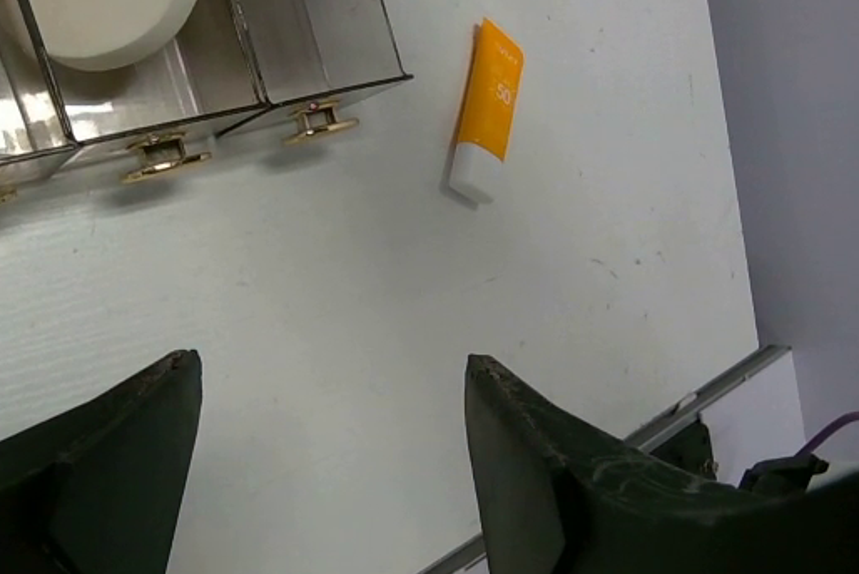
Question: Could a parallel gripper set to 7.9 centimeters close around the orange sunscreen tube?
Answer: yes

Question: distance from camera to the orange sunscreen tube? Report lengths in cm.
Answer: ~41.1 centimeters

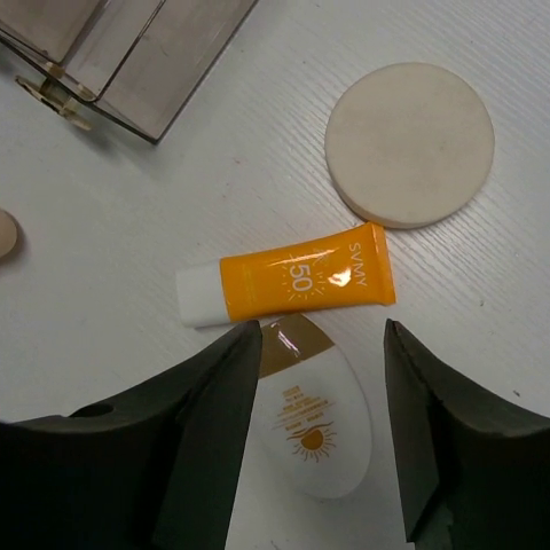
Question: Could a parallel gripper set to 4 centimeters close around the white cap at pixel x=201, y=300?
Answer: yes

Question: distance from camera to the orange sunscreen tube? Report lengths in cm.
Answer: ~23.6 centimeters

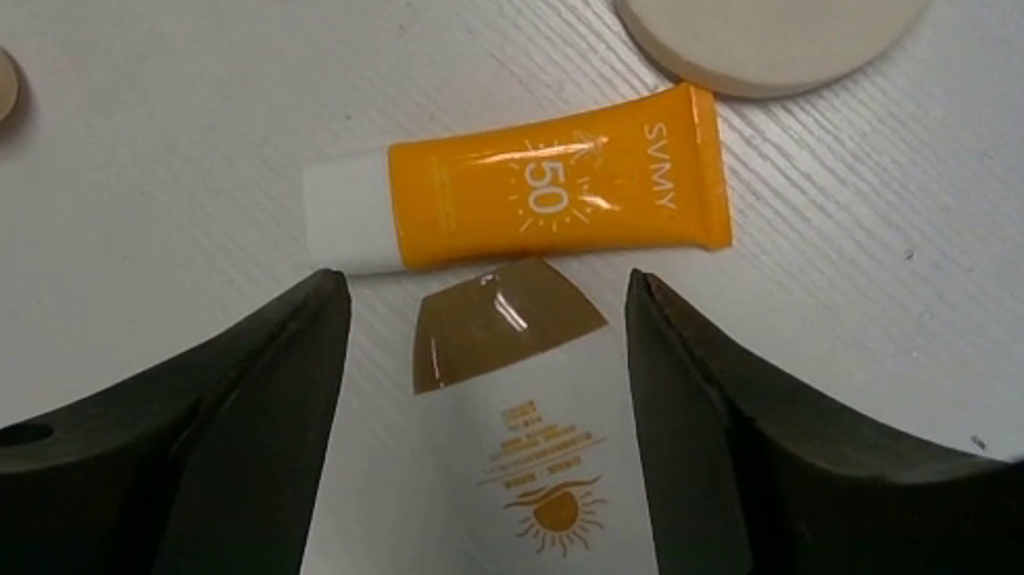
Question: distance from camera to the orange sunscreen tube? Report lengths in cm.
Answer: ~21.6 centimeters

